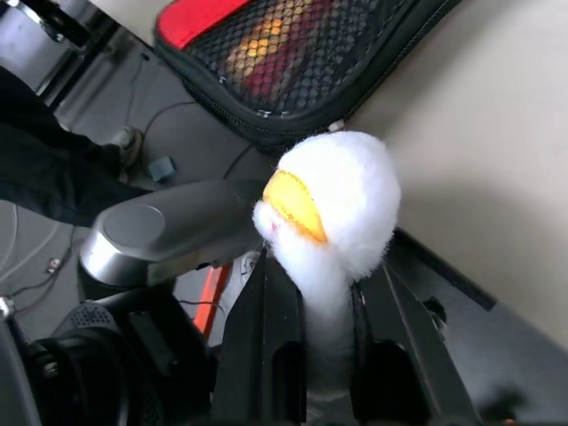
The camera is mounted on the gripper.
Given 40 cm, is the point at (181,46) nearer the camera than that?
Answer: Yes.
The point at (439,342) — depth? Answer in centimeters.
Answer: 6.1 cm.
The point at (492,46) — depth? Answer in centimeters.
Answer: 14.7 cm.
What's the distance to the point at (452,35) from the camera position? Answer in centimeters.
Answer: 15.5 cm.
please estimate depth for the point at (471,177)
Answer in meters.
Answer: 0.141 m.
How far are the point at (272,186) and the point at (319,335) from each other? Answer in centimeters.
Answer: 3.1 cm.
